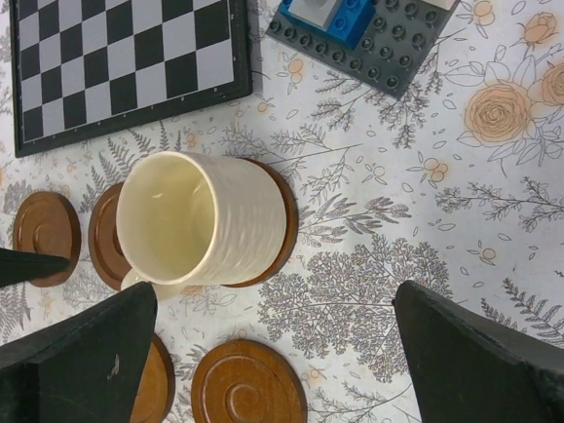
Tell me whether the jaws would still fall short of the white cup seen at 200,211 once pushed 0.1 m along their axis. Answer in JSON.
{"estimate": true}

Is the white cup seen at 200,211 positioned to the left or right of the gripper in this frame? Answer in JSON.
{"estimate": "left"}

